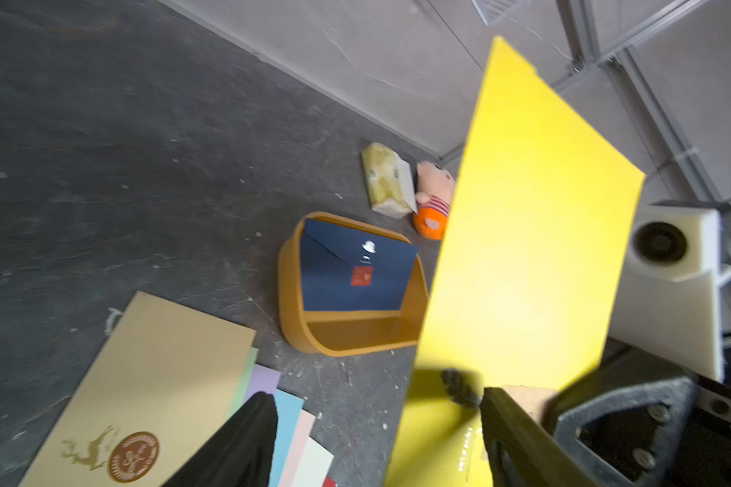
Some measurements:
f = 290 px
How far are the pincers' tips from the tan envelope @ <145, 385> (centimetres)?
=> 25.1 cm
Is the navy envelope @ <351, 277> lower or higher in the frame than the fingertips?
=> higher
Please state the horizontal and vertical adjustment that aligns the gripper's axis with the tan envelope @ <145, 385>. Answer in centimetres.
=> left 19.5 cm and down 11.8 cm
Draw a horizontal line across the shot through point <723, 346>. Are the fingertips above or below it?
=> below
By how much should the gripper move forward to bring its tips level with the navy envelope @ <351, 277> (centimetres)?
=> 27.1 cm
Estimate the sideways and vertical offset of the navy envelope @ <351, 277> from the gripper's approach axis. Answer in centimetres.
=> left 3.5 cm and down 12.3 cm
